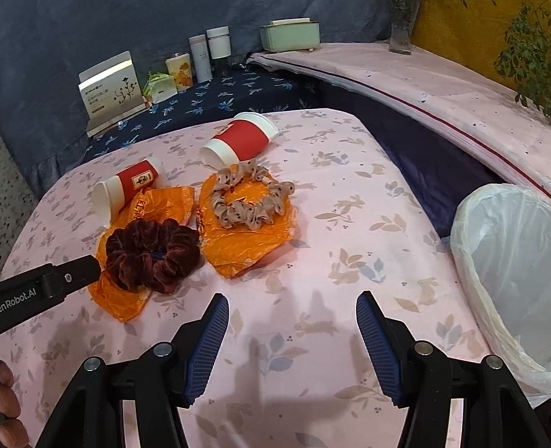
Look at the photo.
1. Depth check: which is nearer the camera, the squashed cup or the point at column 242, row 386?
Not in this picture.
2. Which is closer to the camera if you compare the point at column 370, row 171 and the point at column 355, row 216?
The point at column 355, row 216.
3. Find a beige scrunchie and give the pixel.
column 250, row 200
4. Is there a dark red scrunchie in this image? Answer yes or no.
Yes.
